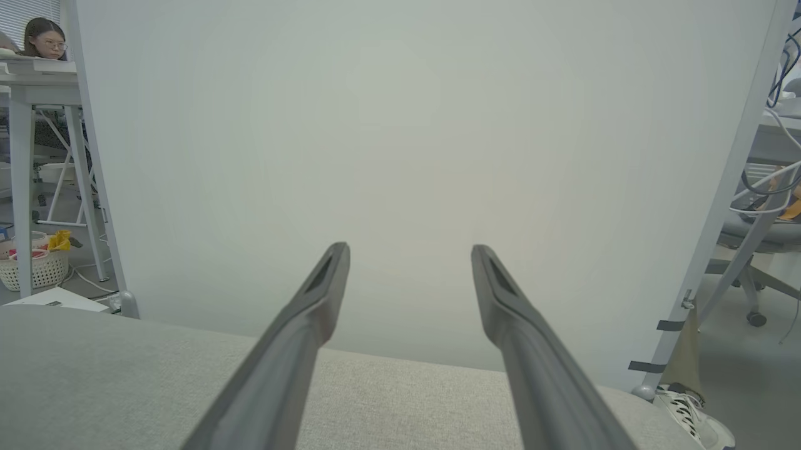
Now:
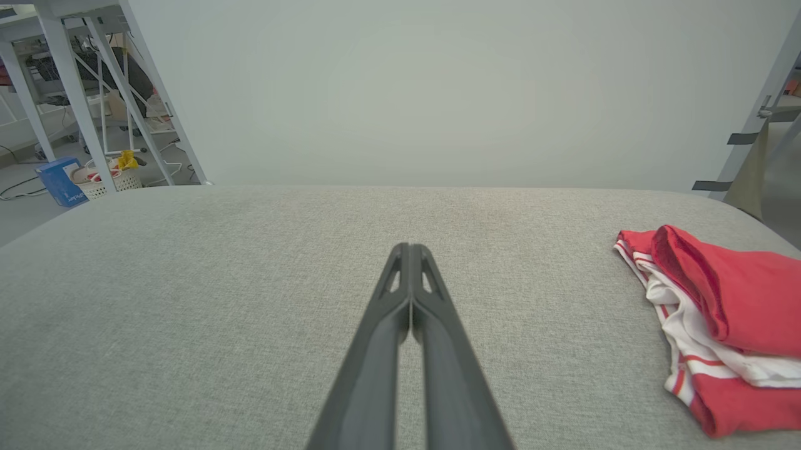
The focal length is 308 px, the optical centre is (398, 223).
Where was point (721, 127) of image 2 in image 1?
[649, 309]
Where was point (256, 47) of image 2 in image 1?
[206, 176]
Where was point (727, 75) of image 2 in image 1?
[649, 268]
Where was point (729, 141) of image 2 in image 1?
[659, 327]
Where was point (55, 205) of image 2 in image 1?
out of view
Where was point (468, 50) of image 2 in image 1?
[409, 215]
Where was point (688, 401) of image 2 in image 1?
out of view
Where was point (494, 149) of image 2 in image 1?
[431, 307]
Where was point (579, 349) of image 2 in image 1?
out of view
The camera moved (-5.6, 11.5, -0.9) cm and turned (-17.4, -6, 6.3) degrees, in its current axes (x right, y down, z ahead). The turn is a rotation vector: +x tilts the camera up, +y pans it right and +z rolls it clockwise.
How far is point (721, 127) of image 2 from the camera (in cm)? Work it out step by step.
Match in image 1: (649, 309)
Lens distortion: too large to triangulate
Depth ≈ 50.0 cm
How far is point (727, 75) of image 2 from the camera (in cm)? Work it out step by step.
Match in image 1: (649, 268)
Lens distortion: too large to triangulate
Depth ≈ 45.8 cm
